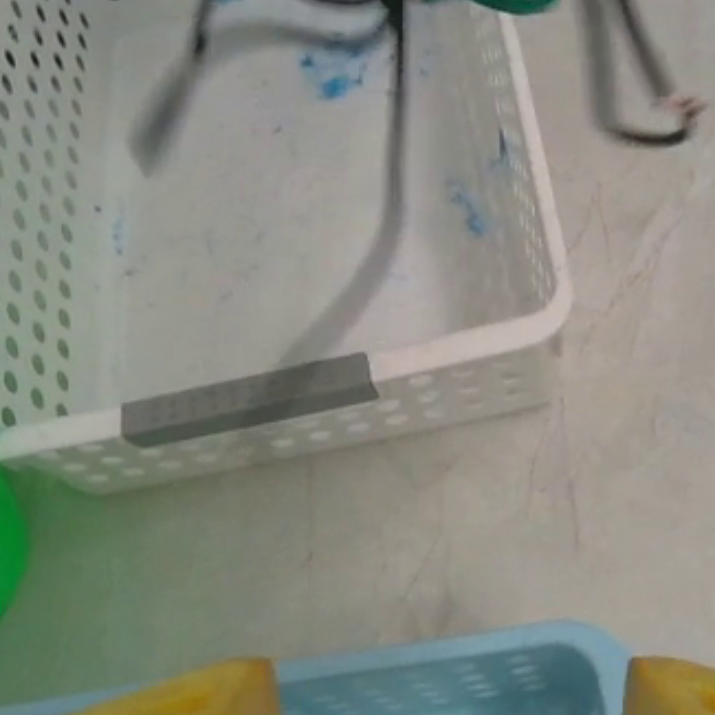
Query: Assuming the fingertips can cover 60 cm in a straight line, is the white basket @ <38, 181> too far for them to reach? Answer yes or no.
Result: no
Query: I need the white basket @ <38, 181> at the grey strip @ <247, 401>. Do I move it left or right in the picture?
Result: right
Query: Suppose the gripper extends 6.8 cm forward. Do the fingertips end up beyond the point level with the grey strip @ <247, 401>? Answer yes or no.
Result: no
